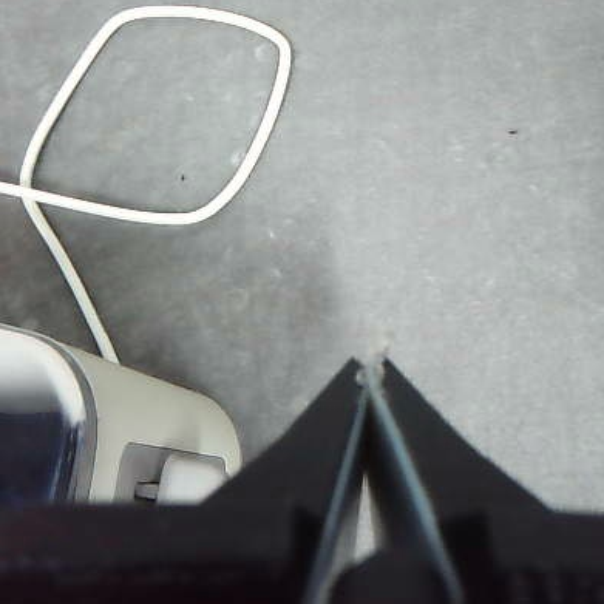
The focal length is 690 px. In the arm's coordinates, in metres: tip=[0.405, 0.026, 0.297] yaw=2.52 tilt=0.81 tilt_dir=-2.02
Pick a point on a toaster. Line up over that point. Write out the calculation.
Toaster: at (16, 402)
Where the gripper would land: (463, 489)
Error right in the picture ≈ -0.146 m
Error up in the picture ≈ 0.016 m
Picture right, in the arm's axes = (cos(yaw), sin(yaw)) = (cos(2.52), sin(2.52)) = (-0.813, 0.582)
Picture up, in the arm's axes = (-sin(yaw), cos(yaw)) = (-0.582, -0.813)
Move = error right × picture right + error up × picture up = -0.146 × (-0.813, 0.582) + 0.016 × (-0.582, -0.813) = (0.109, -0.098) m
Target = tip + move = (0.405, 0.026) + (0.109, -0.098) = (0.514, -0.072) m
Length of the move = √(0.109² + (-0.098)²) = 0.147 m
Lined up before moving (within 0.02 m)? 0.147 ≥ 0.02, so no
